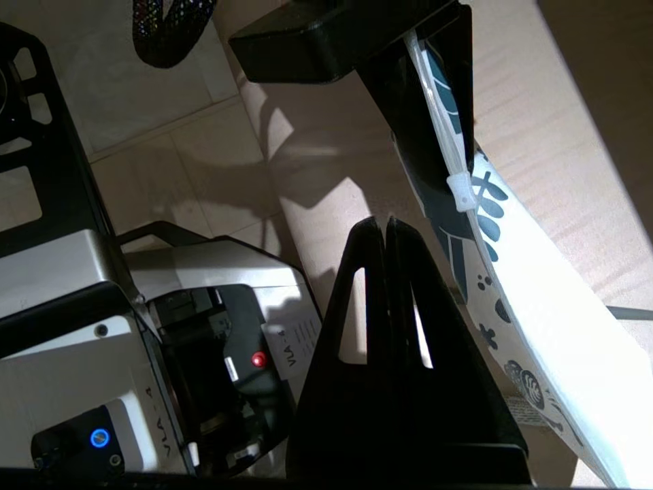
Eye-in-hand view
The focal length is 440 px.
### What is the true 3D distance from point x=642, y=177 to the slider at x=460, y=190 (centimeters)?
about 21.9 cm

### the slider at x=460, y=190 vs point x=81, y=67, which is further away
point x=81, y=67

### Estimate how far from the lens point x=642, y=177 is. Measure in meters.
about 0.280 m

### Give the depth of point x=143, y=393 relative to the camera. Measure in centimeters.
about 38.4 cm

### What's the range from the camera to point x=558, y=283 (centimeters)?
about 16.9 cm

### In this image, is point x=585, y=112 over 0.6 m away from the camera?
nope

